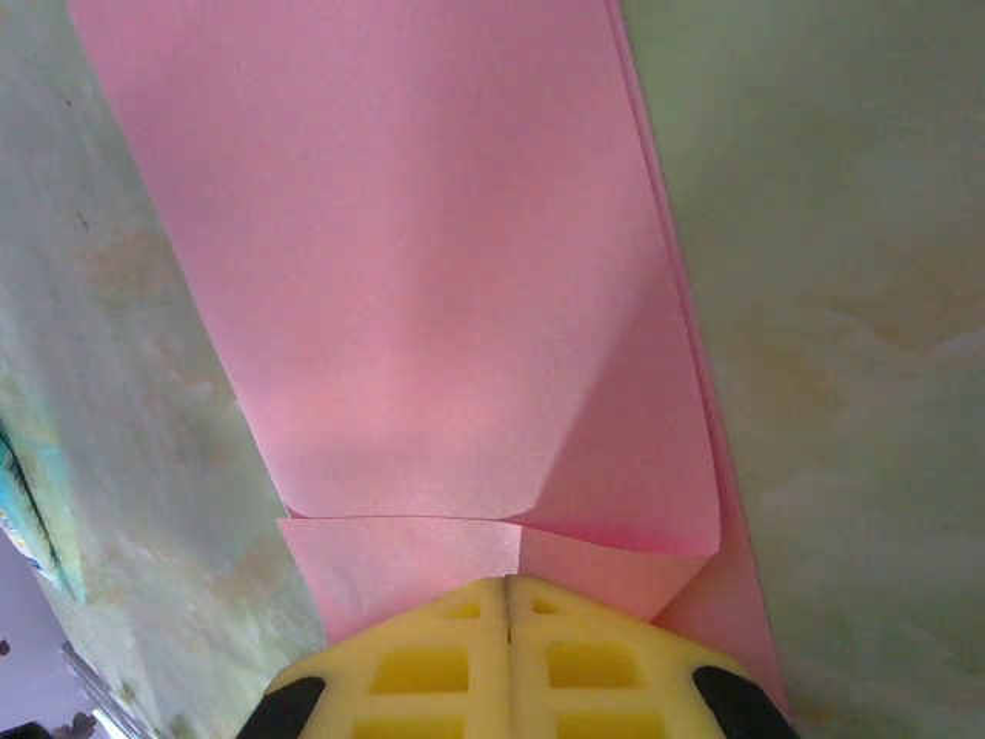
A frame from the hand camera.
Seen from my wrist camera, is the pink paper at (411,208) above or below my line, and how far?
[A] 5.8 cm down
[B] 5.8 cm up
B
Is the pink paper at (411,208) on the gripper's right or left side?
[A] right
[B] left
B
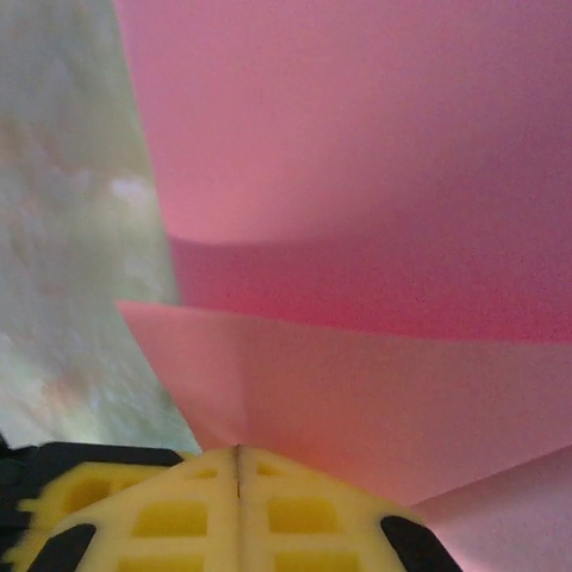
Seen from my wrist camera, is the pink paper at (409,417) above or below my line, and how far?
1.8 cm up
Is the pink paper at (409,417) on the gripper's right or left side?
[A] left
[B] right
B
